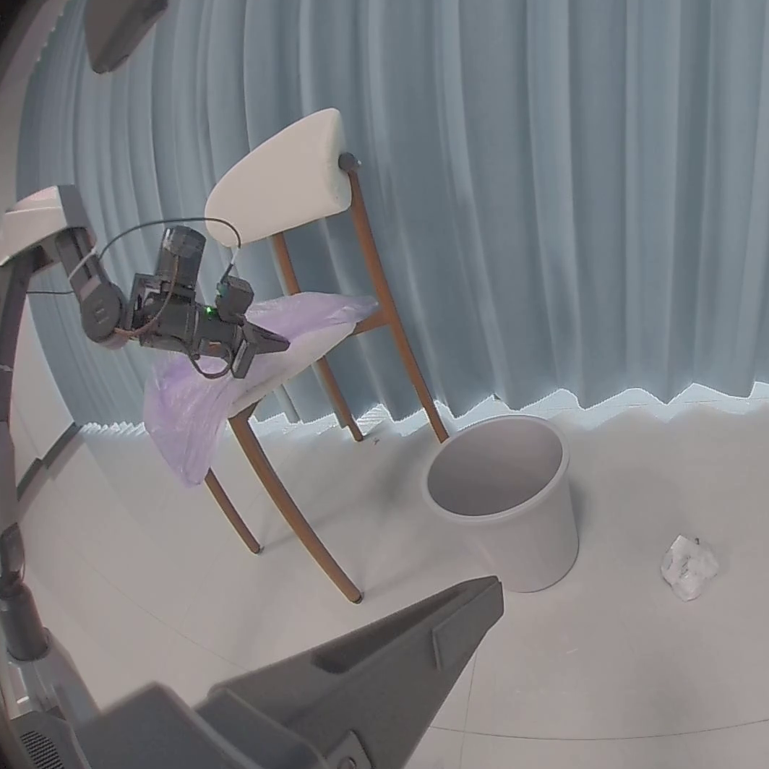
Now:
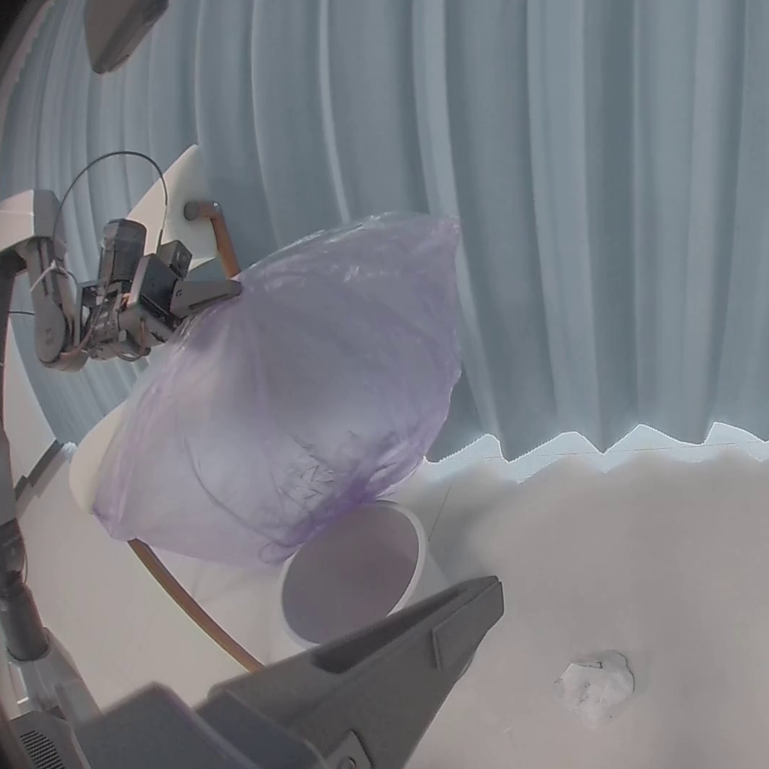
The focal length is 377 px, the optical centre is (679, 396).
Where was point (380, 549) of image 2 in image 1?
[492, 470]
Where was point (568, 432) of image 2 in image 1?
[634, 387]
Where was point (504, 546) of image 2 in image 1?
[583, 484]
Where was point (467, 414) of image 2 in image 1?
[545, 369]
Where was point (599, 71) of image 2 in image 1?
[688, 96]
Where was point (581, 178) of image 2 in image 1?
[671, 176]
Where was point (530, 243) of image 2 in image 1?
[620, 226]
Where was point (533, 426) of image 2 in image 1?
[606, 381]
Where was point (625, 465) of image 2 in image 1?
[683, 416]
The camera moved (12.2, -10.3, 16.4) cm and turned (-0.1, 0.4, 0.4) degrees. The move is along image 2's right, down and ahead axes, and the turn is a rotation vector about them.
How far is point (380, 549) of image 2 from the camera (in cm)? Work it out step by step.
In image 1: (492, 470)
Lens distortion: too large to triangulate
Depth ≈ 45.9 cm
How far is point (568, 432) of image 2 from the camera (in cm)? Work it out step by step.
In image 1: (634, 387)
Lens distortion: small
With the camera's turn undone = (634, 387) rotated by (0.1, -0.4, -0.4) degrees = (631, 387)
Disparity in x = 631 − 568 = 63 px
Pixels from centre = 631 − 679 = -48 px
Depth = (focal length × move right − pixels from centre × move ahead) ÷ disparity = (377 × 12.2 − (-48) × 16.4) ÷ 63 = (4599.4 − (-787.2)) ÷ 63 = 5386.6 ÷ 63 = 85.5 cm
